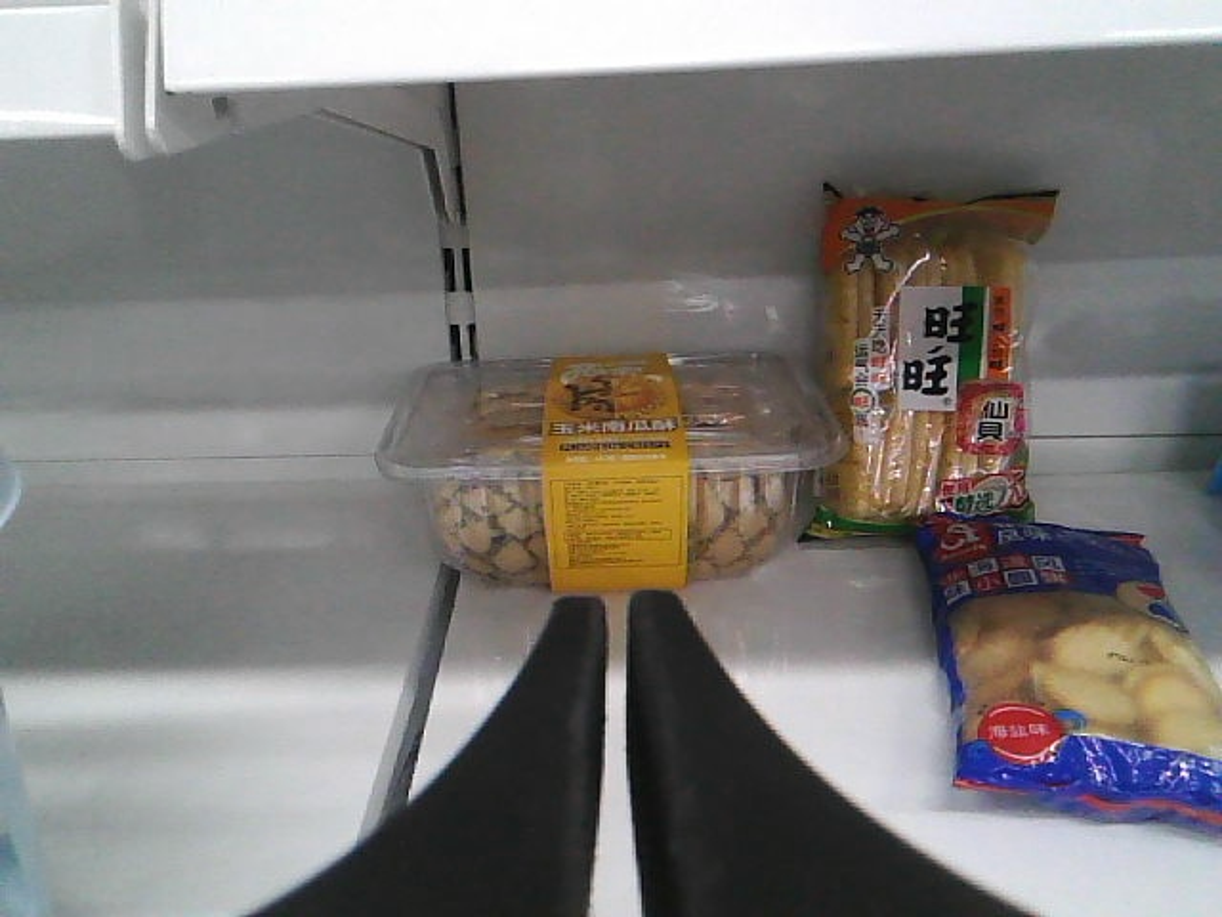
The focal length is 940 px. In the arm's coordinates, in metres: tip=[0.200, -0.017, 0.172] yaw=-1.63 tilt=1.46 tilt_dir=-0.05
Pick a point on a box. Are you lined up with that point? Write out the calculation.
Box: pixel (478, 402)
Where the gripper would land, going straight down: (611, 664)
Error right in the image ≈ -0.079 m
Error up in the image ≈ 0.389 m
Image right, in the arm's axes = (cos(yaw), sin(yaw)) = (cos(-1.63), sin(-1.63)) = (-0.059, -0.998)
Image up, in the arm's axes = (-sin(yaw), cos(yaw)) = (0.998, -0.059)
Move = error right × image right + error up × image up = -0.079 × (-0.059, -0.998) + 0.389 × (0.998, -0.059) = (0.393, 0.056) m
Goal = tip + move = (0.200, -0.017) + (0.393, 0.056) = (0.593, 0.039) m
Length of the move = √(0.393² + 0.056²) = 0.397 m
Lined up (within 0.02 m)? 0.397 ≥ 0.02, so no
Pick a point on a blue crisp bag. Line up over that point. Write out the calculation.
Blue crisp bag: pixel (1083, 688)
Where the gripper would land, going straight down: (611, 664)
Error right in the image ≈ 0.184 m
Error up in the image ≈ 0.194 m (measured parallel to the ground, though from here the point appears below the landing spot)
Image right, in the arm's axes = (cos(yaw), sin(yaw)) = (cos(-1.63), sin(-1.63)) = (-0.059, -0.998)
Image up, in the arm's axes = (-sin(yaw), cos(yaw)) = (0.998, -0.059)
Move = error right × image right + error up × image up = 0.184 × (-0.059, -0.998) + 0.194 × (0.998, -0.059) = (0.183, -0.195) m
Goal = tip + move = (0.200, -0.017) + (0.183, -0.195) = (0.383, -0.212) m
Length of the move = √(0.183² + (-0.195)²) = 0.267 m
Lined up already (within 0.02 m)? 0.267 ≥ 0.02, so no
